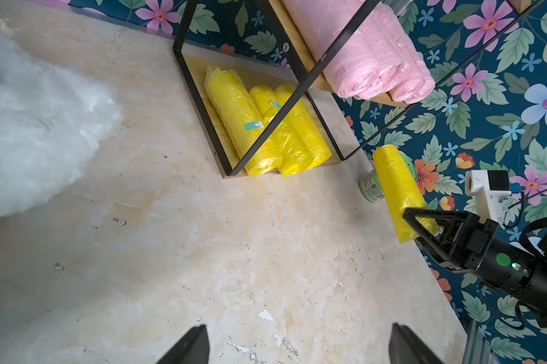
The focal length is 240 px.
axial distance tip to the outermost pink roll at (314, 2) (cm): 21.0
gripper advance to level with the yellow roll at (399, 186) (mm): 274
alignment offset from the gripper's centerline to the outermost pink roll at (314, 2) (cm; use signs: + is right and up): [1.0, 13.8]
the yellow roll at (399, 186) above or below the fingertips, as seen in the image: above
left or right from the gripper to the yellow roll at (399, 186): right
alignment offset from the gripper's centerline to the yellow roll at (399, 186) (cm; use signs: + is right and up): [14.4, -6.1]
